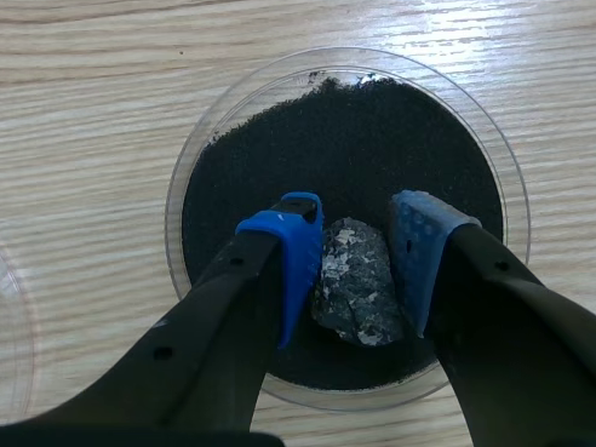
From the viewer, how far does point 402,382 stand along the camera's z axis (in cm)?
12.9

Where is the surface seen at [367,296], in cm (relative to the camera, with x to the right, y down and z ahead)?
(2.1, 2.2, 14.2)

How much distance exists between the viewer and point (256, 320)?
4.23 inches

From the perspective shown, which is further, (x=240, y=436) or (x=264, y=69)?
(x=264, y=69)

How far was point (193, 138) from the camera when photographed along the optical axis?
133mm

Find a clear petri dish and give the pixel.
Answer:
(181, 173)

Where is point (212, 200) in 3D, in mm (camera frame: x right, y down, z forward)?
(-23, -6, 131)

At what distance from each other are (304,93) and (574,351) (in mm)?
92

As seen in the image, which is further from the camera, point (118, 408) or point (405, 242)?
point (405, 242)

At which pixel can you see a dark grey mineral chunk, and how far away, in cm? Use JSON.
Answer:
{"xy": [355, 297], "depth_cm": 14.2}

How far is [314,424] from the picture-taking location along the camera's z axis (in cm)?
12.9

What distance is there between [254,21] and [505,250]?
0.09 metres

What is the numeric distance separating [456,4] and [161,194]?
0.10 meters

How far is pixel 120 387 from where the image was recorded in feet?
0.24

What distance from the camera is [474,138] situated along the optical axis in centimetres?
13.3

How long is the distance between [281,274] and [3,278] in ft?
0.25

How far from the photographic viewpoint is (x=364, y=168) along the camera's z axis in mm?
130

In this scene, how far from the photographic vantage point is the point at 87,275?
0.431 ft

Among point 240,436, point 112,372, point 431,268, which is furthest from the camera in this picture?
point 431,268

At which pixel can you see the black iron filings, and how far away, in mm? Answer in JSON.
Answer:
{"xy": [332, 162], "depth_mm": 131}
